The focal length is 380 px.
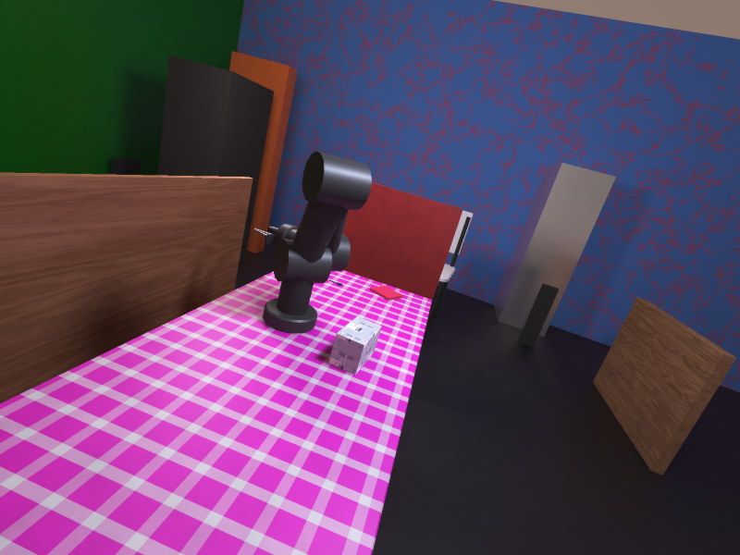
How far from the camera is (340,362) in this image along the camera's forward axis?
30.99 inches

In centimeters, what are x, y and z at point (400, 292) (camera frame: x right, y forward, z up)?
(10.7, 135.8, -5.4)

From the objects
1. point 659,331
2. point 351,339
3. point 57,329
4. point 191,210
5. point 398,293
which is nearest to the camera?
point 351,339

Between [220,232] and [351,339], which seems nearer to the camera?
[351,339]

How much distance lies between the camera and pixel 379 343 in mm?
944

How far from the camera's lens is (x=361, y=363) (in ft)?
2.61

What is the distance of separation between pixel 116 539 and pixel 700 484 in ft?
7.97

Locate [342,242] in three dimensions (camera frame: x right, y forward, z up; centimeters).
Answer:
(-6.7, 93.5, 8.5)

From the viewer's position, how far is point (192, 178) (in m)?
1.11

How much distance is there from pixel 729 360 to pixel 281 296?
189.7 centimetres

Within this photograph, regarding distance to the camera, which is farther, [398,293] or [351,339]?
[398,293]

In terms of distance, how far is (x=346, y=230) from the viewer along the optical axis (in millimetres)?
1721

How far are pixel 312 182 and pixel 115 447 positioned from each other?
51.7 cm

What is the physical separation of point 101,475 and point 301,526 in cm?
23.9

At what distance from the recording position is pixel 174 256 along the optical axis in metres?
1.14

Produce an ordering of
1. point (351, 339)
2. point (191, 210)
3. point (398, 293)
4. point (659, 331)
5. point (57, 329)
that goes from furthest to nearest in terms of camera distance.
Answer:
point (659, 331) > point (398, 293) > point (191, 210) > point (57, 329) > point (351, 339)

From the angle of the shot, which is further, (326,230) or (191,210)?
(191,210)

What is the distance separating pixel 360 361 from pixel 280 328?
209mm

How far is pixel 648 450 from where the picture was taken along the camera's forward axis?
1.86m

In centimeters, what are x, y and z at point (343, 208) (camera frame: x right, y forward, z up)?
(-5.4, 78.1, 14.1)

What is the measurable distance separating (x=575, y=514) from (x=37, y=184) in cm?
188.0

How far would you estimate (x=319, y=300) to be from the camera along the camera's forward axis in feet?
3.61

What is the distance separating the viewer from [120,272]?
0.96m
